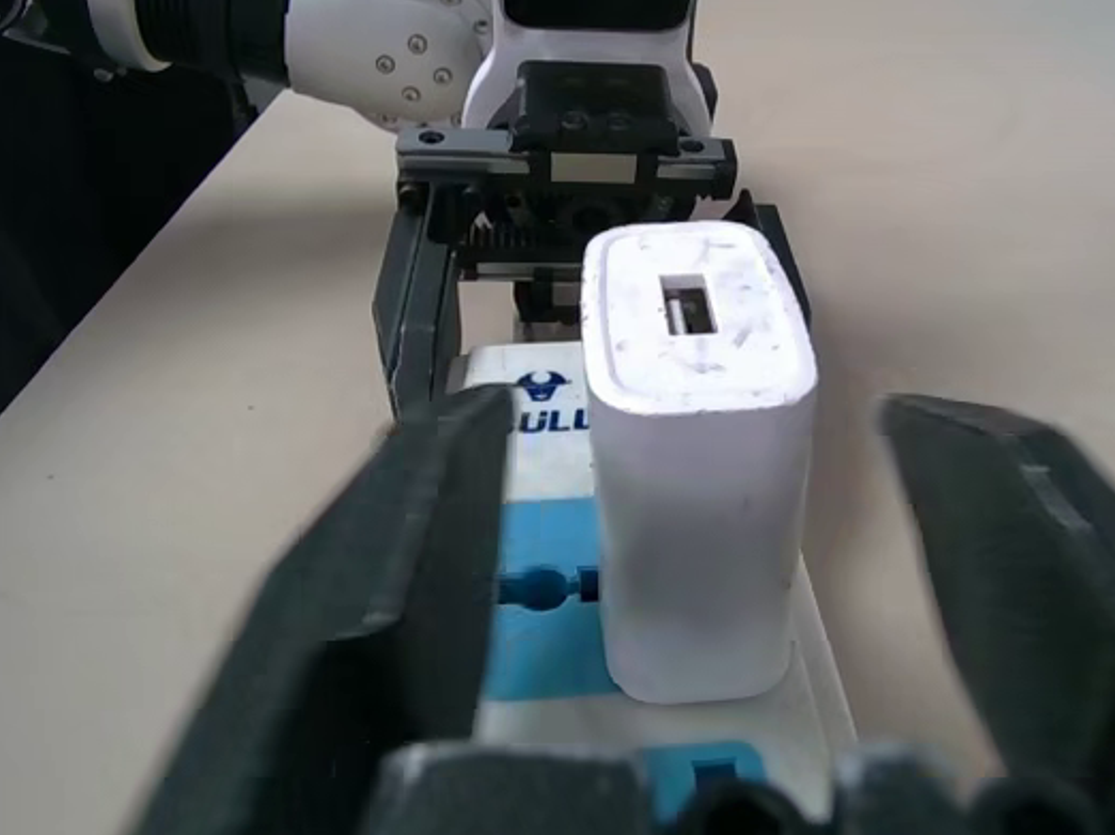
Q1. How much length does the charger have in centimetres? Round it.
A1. Around 6 cm.

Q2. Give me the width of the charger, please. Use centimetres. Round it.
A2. Around 2 cm.

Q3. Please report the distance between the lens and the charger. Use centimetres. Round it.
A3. Around 9 cm.

